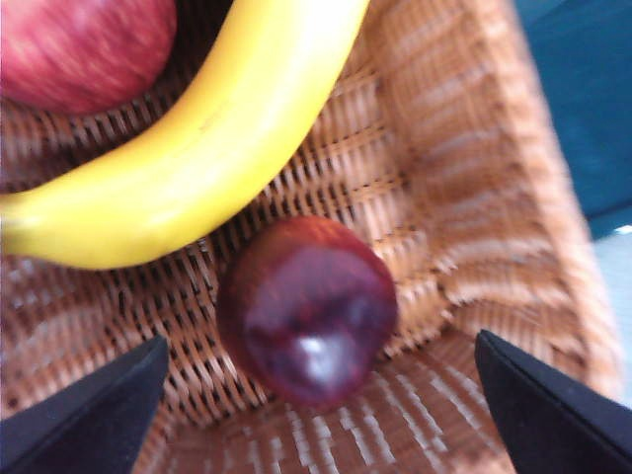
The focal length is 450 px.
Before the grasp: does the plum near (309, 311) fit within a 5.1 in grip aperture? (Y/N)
Y

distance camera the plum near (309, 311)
It's about 131 mm away.

